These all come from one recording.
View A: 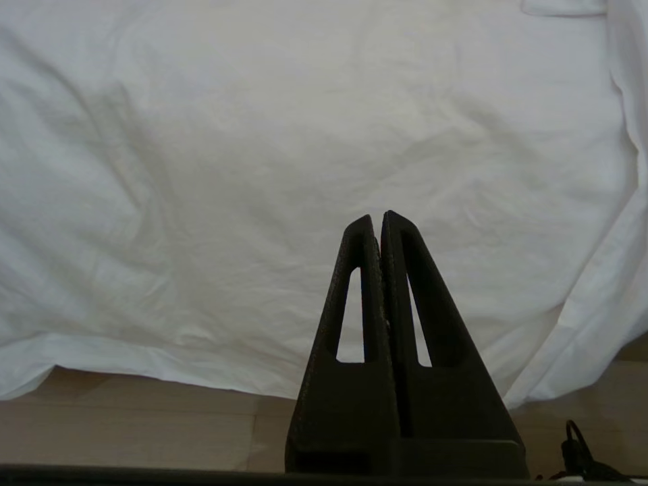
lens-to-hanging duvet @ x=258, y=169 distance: 393 mm
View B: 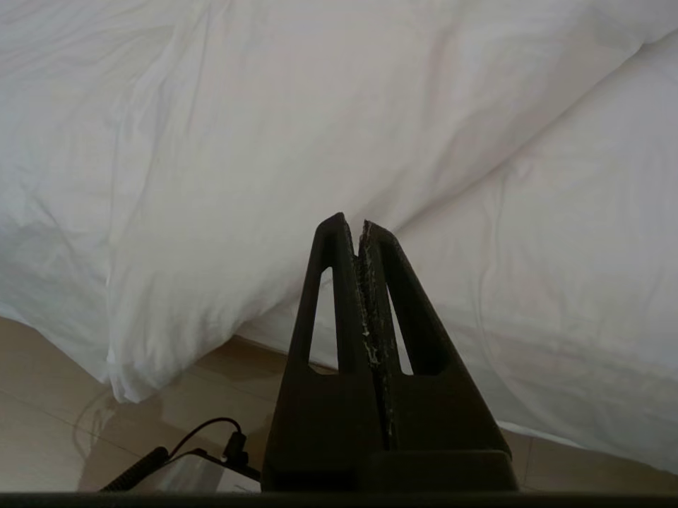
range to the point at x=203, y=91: 420 mm
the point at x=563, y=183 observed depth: 390 mm
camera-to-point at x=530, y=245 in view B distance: 380 mm
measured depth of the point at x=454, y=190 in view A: 386 mm
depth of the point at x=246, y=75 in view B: 405 mm
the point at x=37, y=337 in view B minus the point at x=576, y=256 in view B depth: 898 mm
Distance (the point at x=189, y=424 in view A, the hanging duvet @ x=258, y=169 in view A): 574 mm
